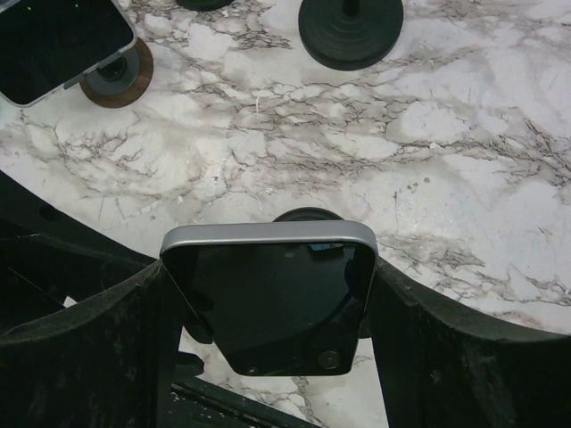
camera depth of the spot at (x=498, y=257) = 34 cm.
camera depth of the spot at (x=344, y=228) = 11 cm.
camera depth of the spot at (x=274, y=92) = 39 cm.
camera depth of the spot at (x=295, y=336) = 16 cm.
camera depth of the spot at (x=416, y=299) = 9 cm.
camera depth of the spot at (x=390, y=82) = 37 cm.
